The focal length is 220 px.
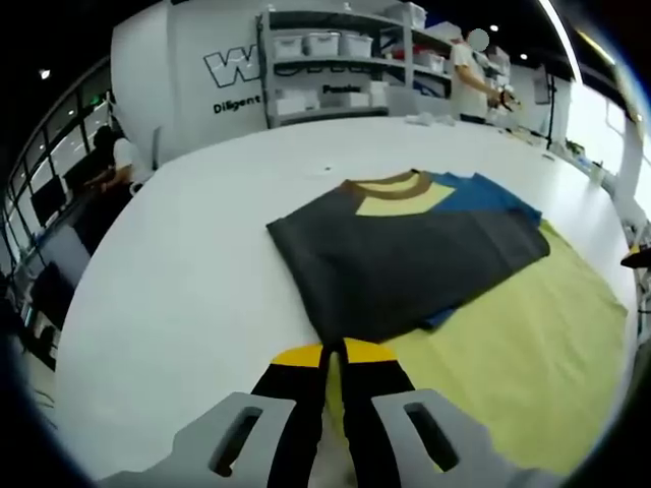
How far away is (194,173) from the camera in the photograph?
437mm

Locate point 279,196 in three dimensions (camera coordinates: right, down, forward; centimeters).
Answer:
(-6.9, -6.3, 28.3)

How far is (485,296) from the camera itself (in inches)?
5.33

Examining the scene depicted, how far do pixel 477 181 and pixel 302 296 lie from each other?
0.324 metres

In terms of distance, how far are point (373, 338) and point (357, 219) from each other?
4.86 inches

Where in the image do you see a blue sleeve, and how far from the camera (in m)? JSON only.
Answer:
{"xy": [498, 199], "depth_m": 0.239}

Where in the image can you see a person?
(469, 80)

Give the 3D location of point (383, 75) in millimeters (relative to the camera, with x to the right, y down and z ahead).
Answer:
(718, -2232, 2175)

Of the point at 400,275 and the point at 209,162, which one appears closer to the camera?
the point at 400,275

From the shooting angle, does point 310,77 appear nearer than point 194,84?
No

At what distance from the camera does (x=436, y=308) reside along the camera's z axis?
0.422 feet

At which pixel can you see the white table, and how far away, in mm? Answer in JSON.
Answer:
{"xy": [183, 264], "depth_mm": 189}

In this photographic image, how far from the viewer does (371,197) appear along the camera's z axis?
0.253 meters

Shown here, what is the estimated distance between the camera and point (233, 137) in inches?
79.44

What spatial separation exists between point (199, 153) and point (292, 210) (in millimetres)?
649

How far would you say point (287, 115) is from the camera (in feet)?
5.311

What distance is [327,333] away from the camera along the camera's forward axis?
121 millimetres

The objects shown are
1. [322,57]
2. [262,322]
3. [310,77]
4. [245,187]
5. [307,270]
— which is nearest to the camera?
[262,322]

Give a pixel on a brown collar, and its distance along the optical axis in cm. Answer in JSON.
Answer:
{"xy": [387, 184], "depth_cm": 28.4}

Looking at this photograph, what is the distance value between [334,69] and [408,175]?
2616mm

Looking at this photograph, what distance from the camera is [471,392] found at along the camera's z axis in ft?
0.277
